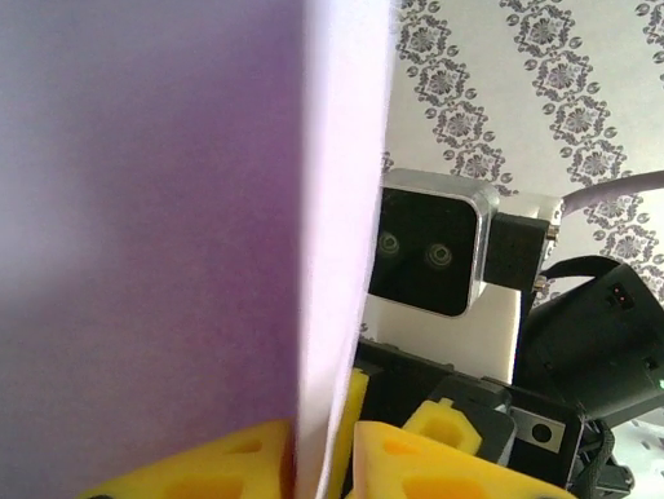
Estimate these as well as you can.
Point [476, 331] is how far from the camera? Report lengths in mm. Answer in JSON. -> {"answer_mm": 178}
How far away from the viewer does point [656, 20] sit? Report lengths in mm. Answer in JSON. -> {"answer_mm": 611}
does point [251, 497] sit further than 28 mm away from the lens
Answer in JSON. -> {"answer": true}
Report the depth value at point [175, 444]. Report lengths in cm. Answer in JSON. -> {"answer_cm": 12.8}
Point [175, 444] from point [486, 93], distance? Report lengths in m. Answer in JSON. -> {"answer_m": 0.633}
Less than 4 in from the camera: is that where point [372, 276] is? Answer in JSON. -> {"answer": false}
